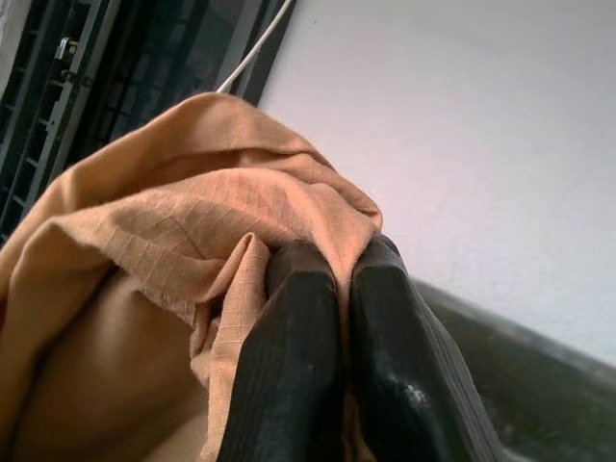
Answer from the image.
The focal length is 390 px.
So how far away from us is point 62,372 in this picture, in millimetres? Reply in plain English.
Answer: The estimated depth of point 62,372 from the camera is 106 mm.
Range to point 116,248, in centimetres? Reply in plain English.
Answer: The range from the camera to point 116,248 is 8.7 cm.
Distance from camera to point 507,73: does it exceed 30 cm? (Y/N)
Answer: Y.
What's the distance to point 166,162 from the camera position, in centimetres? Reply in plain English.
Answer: In camera coordinates, point 166,162 has a depth of 10.9 cm.
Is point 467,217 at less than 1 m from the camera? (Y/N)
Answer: Y.
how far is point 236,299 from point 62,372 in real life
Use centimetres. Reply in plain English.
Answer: The distance separating point 62,372 and point 236,299 is roughly 6.2 cm.
